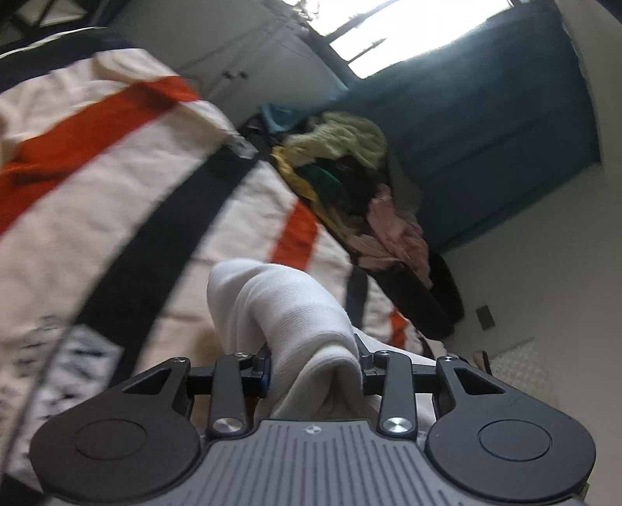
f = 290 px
Input: Could you estimate how far the spot at pixel (x=465, y=284) is from the camera? A rough figure will do. Answer in a sentence.
Output: The scene depth at the spot at pixel (x=465, y=284) is 1.9 metres.
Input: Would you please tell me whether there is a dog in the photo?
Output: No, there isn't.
Input: Distance between the teal curtain at (x=486, y=129) and the spot at pixel (x=463, y=83) please
A rough figure will do. Answer in a sentence.
Output: Going straight from the teal curtain at (x=486, y=129) to the spot at pixel (x=463, y=83) covers 0.3 metres.
Input: How far away does the teal curtain at (x=486, y=129) sit from the point where this was shot? A rough figure will do. Answer in a sentence.
Output: In camera coordinates, the teal curtain at (x=486, y=129) has a depth of 1.5 metres.
Input: Estimate the camera's range to the spot at pixel (x=331, y=192). A rough figure will do. Answer in a sentence.
Output: By my estimate, the spot at pixel (x=331, y=192) is 1.3 metres from the camera.
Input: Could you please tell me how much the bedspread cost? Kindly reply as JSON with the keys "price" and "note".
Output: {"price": null, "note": "Sorry, the price can't be told from the photo."}
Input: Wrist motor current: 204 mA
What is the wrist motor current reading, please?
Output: It is 204 mA.
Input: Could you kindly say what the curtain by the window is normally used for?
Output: It is normally used to block light and give privacy.
